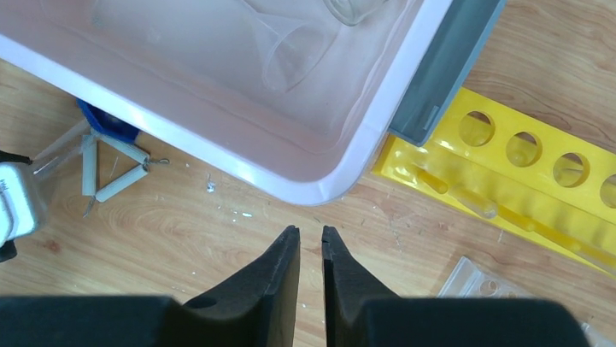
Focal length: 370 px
the lid @ (476, 8) left/right of gripper: Right
hand lateral shift for the funnel @ (292, 39): 1 in to the left
distance from camera to the lid @ (476, 8): 7 in
